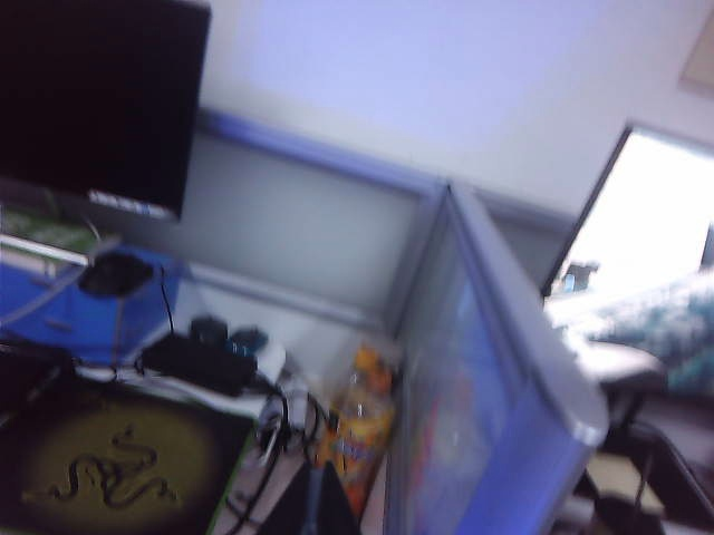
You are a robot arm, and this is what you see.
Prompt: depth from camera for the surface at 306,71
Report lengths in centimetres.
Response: 81 centimetres

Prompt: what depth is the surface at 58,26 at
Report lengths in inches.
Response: 28 inches

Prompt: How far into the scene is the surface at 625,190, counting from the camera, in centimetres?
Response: 62 centimetres

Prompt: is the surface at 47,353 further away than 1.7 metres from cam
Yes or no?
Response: no

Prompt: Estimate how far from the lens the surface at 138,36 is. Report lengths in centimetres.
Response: 70 centimetres

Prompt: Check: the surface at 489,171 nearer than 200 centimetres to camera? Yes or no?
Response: yes

